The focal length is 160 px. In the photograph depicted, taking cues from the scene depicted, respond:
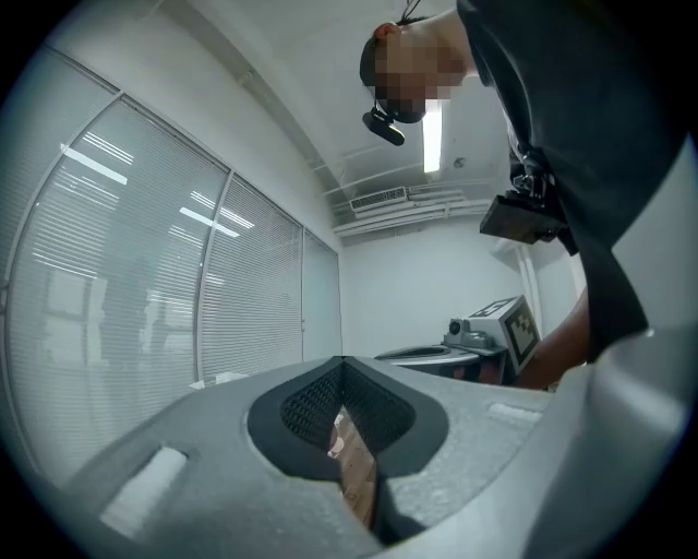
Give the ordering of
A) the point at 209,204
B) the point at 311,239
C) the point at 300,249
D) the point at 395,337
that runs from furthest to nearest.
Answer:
the point at 395,337, the point at 311,239, the point at 300,249, the point at 209,204

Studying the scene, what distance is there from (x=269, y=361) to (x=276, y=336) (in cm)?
23.2

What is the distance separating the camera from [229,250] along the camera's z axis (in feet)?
3.543

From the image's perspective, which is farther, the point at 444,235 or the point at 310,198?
the point at 444,235

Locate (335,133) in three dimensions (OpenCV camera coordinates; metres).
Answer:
(-0.180, -1.985, 1.829)

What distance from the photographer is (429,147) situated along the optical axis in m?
1.421

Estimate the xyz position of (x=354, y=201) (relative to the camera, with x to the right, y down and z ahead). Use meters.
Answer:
(0.107, -1.258, 2.548)

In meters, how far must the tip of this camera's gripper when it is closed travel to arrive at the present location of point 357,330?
2.834

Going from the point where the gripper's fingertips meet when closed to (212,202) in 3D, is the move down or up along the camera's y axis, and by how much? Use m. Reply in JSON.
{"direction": "up", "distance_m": 0.613}

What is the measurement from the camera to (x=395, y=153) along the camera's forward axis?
2135mm

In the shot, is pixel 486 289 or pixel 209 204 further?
pixel 486 289

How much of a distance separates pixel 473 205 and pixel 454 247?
2.601 ft

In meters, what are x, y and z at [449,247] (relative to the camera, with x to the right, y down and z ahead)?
(1.809, -0.553, 2.645)

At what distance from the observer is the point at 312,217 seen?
7.736 ft

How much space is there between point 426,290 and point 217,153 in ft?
10.406

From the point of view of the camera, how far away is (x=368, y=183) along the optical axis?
2785 mm

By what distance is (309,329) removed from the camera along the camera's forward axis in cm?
188.4

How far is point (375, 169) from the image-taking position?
8.102ft

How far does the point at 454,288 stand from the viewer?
8.113 ft

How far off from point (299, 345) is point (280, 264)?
0.885 meters

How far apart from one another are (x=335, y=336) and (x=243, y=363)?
1.585 meters

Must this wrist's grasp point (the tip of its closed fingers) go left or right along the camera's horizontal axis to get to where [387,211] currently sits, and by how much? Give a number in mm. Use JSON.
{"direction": "right", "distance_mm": 650}

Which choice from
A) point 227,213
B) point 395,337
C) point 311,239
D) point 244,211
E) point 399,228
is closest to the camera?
point 227,213

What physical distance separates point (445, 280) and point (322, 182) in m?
2.798

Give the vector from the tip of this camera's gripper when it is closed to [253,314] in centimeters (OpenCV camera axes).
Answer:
(-77.3, 24.3, 109.6)

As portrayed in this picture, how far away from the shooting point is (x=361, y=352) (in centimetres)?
269.9

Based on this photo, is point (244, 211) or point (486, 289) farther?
point (486, 289)
